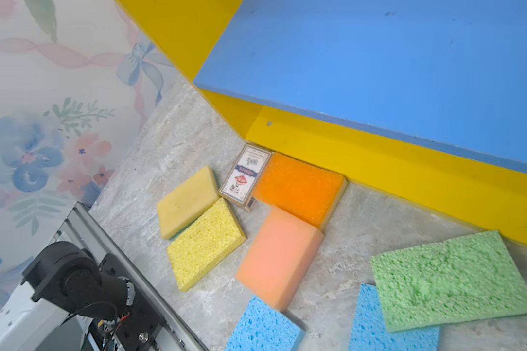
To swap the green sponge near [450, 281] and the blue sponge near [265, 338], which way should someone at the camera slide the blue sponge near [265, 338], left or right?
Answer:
right
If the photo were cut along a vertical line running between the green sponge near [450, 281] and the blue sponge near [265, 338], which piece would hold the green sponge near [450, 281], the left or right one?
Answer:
right
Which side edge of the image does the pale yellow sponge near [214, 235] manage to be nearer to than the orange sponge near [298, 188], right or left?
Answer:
left
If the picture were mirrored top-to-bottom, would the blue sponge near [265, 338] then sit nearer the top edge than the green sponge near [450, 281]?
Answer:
yes
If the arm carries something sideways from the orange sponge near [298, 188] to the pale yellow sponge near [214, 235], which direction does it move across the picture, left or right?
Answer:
left
